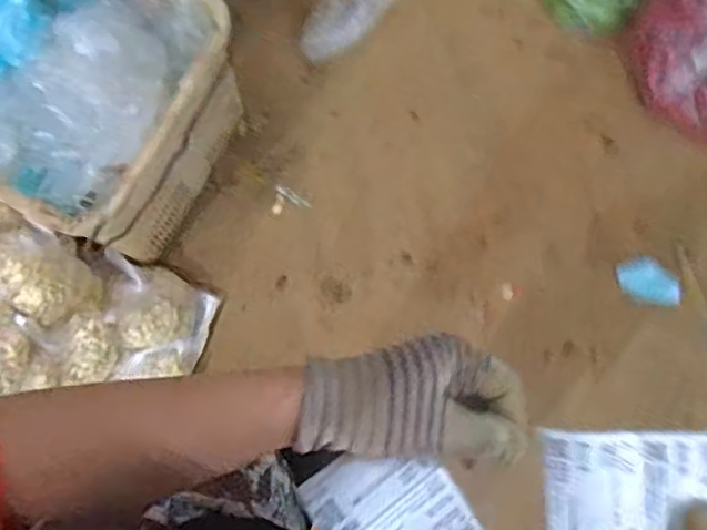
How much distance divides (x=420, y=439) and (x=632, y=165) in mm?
1247

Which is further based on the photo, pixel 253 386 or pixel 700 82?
pixel 700 82

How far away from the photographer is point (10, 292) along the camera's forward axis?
1.21 m

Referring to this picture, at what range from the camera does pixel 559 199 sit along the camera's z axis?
57.89 inches

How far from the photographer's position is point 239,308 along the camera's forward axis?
1388 mm

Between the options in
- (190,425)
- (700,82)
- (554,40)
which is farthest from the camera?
(554,40)

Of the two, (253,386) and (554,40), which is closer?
(253,386)

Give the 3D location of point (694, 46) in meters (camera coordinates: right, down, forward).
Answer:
(0.667, -0.428, 1.321)

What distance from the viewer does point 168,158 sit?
3.918 feet

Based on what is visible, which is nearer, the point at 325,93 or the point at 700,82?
the point at 700,82

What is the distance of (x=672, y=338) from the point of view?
1341 millimetres

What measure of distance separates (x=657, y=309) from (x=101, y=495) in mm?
1216

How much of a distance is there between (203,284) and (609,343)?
80.2cm

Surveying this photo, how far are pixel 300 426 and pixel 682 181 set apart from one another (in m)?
1.31

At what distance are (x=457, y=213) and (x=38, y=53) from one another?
0.82 metres

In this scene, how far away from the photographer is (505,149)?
149.0cm

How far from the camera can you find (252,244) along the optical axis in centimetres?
143.5

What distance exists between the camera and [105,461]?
0.37 meters

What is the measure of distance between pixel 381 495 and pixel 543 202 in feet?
3.87

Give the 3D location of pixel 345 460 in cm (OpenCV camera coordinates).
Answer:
(-0.3, 10.9, 39.5)

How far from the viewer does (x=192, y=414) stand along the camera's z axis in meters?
0.38

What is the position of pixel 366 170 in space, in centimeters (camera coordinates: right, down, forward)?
(3.2, -20.5, 149.3)

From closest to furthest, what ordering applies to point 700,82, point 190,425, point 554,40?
point 190,425, point 700,82, point 554,40
